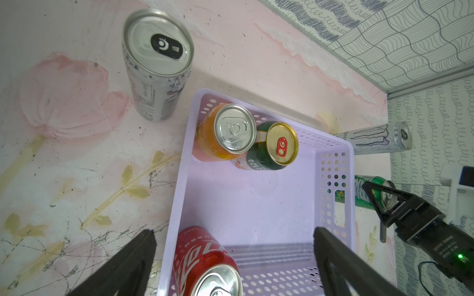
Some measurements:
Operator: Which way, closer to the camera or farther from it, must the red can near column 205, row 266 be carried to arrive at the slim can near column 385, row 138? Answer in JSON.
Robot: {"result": "farther"}
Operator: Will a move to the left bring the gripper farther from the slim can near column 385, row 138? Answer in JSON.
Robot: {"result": true}
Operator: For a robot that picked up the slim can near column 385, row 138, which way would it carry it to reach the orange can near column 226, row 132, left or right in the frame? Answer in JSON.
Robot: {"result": "left"}
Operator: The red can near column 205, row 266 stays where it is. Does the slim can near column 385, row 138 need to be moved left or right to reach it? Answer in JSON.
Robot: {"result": "left"}
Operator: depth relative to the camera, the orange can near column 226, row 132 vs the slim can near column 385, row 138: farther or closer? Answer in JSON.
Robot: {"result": "closer"}
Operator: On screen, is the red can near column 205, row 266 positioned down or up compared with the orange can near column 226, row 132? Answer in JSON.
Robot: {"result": "down"}
